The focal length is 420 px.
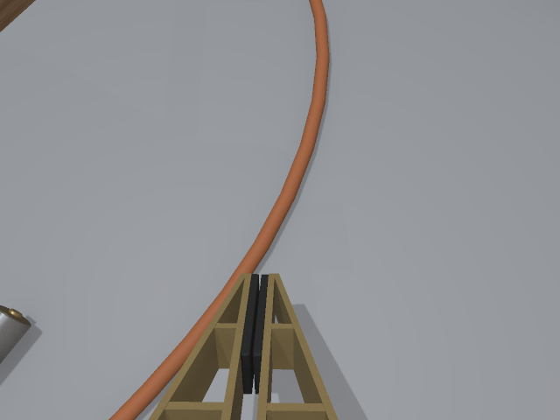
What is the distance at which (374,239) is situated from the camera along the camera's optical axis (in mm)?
169

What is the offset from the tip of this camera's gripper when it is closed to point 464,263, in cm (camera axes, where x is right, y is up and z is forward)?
(7.7, 0.7, 2.2)

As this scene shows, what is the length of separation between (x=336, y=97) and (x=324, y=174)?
0.136 feet

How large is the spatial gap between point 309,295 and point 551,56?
0.539 ft

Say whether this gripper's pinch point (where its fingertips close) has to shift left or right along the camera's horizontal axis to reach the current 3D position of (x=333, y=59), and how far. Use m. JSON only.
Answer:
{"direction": "right", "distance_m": 0.033}

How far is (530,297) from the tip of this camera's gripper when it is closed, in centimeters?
10.1

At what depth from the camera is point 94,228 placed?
0.176 meters

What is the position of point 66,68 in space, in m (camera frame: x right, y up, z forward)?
(-0.108, 0.071, 0.213)

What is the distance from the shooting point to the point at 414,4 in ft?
0.721

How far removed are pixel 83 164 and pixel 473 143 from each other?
173 millimetres

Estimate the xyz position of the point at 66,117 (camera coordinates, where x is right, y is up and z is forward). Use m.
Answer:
(-0.102, 0.044, 0.201)

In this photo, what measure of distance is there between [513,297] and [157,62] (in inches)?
7.49

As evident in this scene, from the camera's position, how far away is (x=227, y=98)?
0.658 feet

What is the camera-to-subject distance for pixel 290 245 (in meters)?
0.169

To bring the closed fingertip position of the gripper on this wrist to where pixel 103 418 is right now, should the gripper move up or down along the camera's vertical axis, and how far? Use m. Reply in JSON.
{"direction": "down", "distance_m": 0.045}

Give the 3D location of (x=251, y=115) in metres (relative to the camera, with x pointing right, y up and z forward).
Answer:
(-0.013, 0.044, 0.196)

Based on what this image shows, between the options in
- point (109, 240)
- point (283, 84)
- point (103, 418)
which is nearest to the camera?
point (103, 418)

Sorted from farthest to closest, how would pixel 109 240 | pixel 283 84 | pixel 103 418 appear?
pixel 283 84 > pixel 109 240 > pixel 103 418

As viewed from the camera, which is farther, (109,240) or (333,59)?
(333,59)

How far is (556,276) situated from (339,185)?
0.293 feet

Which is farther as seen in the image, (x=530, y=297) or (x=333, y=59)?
(x=333, y=59)

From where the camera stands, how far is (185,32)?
0.219 meters

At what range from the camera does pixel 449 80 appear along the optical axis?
199 millimetres

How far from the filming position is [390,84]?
0.654 feet

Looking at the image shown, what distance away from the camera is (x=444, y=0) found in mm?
220

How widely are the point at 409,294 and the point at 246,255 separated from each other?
63mm
